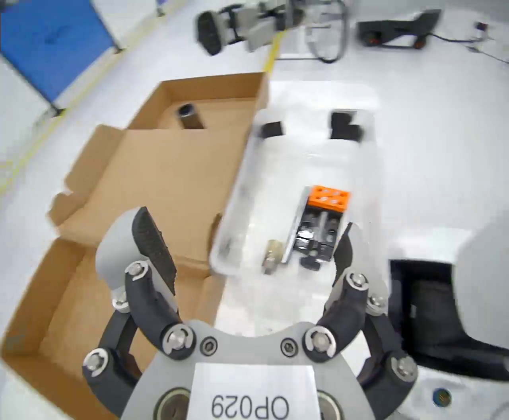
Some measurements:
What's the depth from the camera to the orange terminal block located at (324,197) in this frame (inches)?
Roughly 11.8 in

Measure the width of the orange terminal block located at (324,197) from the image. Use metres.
Roughly 0.036 m

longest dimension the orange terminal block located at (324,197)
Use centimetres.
Roughly 5.8 cm

